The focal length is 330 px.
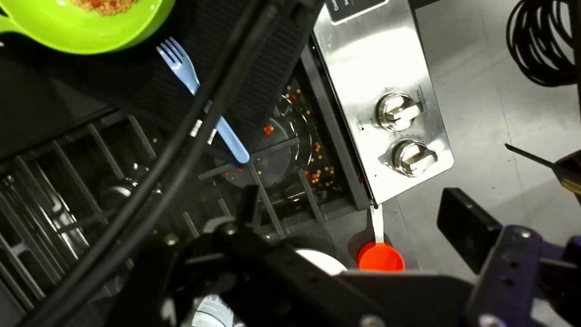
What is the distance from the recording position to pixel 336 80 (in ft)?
1.423

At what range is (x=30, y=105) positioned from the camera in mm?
436

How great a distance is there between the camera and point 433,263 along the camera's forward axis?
1.639m

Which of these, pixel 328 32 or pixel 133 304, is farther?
pixel 328 32

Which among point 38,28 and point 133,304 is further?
point 38,28

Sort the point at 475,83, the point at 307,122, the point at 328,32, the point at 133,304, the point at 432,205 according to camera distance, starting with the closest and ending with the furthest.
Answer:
1. the point at 133,304
2. the point at 328,32
3. the point at 307,122
4. the point at 475,83
5. the point at 432,205

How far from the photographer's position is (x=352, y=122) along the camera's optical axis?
0.453 m

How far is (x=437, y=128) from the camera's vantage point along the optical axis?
1.587 feet

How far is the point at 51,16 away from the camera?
14.44 inches

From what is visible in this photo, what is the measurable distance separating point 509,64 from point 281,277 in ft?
5.311

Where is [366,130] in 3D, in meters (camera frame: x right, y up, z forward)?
(0.103, 0.046, 0.459)

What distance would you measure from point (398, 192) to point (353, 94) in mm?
162

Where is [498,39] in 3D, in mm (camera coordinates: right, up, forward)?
(829, 496, 1334)

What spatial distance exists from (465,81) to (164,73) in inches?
52.28

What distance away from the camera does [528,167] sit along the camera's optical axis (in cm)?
148.8

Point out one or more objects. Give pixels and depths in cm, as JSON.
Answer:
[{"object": "bowl", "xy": [86, 38], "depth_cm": 36.0}, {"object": "fork", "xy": [233, 142], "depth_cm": 42.3}]

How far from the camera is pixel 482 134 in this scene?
4.736 feet

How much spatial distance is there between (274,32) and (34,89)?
318 millimetres
